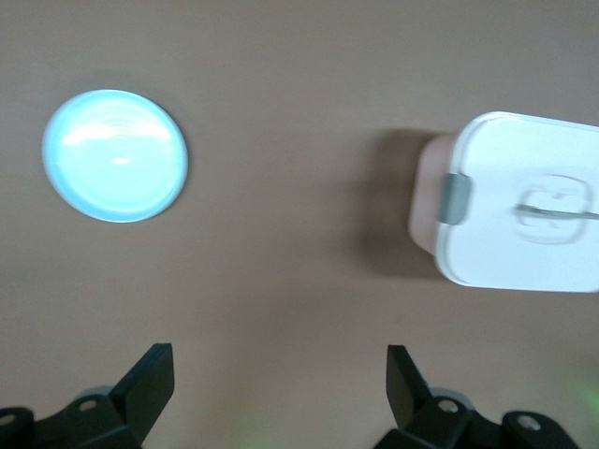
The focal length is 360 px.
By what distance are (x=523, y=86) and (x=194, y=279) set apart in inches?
25.36

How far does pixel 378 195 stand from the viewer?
61.1 centimetres

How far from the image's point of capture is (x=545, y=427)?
3.67 inches

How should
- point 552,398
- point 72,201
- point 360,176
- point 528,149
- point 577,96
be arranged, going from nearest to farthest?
point 528,149
point 72,201
point 360,176
point 577,96
point 552,398

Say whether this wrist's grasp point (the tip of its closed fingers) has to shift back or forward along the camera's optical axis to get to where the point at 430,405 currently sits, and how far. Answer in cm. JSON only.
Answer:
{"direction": "back", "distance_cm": 5.8}

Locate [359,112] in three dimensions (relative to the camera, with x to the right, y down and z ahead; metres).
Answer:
(0.091, -0.185, 0.577)

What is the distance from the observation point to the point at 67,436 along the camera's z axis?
0.310ft

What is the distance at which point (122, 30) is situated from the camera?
49.6 centimetres

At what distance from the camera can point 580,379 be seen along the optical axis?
30.77 inches

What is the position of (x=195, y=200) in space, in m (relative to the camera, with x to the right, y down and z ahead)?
(-0.166, -0.043, 0.560)

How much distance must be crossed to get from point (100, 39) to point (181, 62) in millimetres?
108

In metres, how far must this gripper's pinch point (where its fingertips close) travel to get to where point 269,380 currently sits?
0.527

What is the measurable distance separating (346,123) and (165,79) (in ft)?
0.913

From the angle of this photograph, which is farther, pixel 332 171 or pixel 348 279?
pixel 348 279

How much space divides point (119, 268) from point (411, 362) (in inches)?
21.11

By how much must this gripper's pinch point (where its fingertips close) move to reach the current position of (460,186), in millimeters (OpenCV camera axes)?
(212, -116, 299)

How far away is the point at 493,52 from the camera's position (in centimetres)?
59.6

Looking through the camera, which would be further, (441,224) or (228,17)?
(228,17)

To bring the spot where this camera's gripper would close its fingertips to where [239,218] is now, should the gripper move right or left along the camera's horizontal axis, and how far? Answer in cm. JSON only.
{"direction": "left", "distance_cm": 9.0}

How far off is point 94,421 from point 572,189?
0.602m

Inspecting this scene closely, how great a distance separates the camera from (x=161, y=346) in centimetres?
14.8

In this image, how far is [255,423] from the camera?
659 millimetres

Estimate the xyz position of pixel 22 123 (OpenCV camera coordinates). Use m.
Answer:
(-0.387, -0.145, 0.498)

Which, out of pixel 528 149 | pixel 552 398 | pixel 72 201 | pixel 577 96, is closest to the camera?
pixel 528 149

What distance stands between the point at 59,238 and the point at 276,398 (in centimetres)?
44.9

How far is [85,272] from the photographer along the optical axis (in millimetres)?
553
